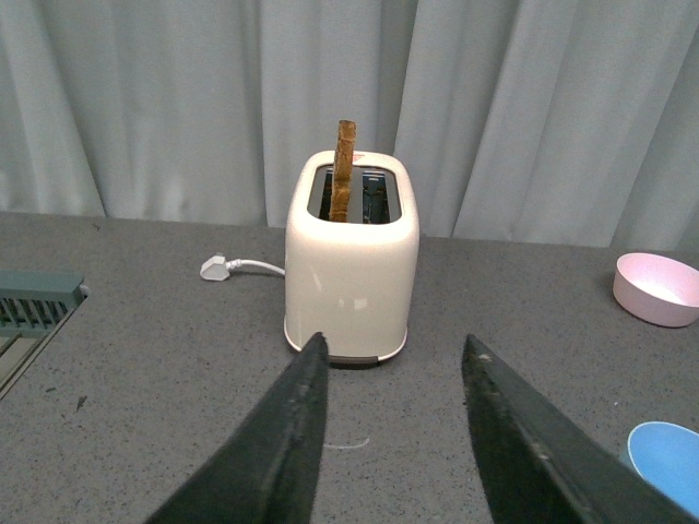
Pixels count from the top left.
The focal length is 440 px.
Move the jaws to point at the blue cup at (661, 452): how far each way?
right 9.2 inches; down 8.9 inches
how far till the fingertips are even with the blue cup at (661, 452)
about 5.6 inches
